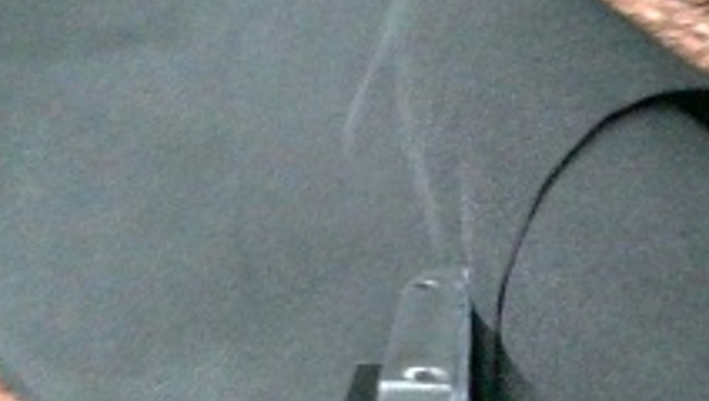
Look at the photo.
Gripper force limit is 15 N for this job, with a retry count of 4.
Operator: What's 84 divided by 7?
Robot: It's 12.
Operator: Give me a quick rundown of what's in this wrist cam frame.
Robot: A blurry view of a grey-green, cloth-like surface with some pale streaks, a metallic bracket-like part at the bottom, a thin dark curved line on the right, and brownish patches at the corners.
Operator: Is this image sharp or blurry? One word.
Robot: Blurry
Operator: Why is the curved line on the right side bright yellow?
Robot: It isn't yellow, it's black.
Operator: Looking at this photo, what's the depth of the cloth at (182, 138), in mm? Format: JSON
Robot: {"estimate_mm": 165}
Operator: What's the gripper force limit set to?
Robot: 15 N
